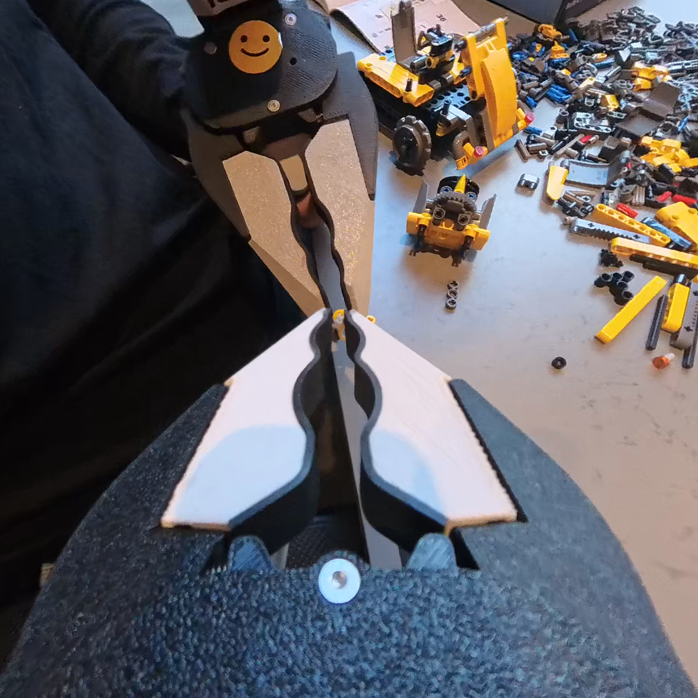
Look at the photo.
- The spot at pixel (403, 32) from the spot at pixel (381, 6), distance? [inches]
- Estimated: 6.8in.
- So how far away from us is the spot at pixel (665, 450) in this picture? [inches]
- Approximately 8.3in.
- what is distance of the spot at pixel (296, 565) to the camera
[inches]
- 7.9in or so.
